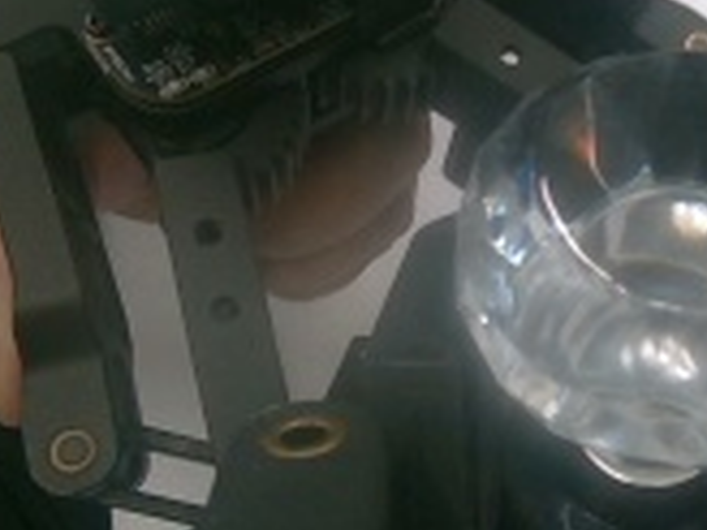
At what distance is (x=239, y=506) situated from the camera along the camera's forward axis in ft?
0.235

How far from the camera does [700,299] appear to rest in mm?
82

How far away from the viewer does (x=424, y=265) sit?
10.1 cm

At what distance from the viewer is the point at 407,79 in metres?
0.147

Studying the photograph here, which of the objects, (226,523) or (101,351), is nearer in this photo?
(226,523)

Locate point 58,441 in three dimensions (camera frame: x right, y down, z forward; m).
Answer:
(-0.035, 0.022, 0.126)

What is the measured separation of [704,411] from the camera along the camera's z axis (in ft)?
0.253

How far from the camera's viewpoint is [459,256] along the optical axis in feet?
0.300

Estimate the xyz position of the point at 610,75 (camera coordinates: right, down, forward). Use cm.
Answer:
(2.5, -1.9, 9.0)

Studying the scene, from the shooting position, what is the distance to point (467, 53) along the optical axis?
13.2 cm

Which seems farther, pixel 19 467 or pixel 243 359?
pixel 19 467

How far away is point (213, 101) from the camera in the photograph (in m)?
0.132

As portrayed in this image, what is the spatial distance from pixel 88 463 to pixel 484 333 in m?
0.063

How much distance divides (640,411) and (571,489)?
0.016 metres

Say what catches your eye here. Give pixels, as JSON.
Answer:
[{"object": "clear knob", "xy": [687, 252]}]

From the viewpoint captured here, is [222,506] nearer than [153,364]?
Yes
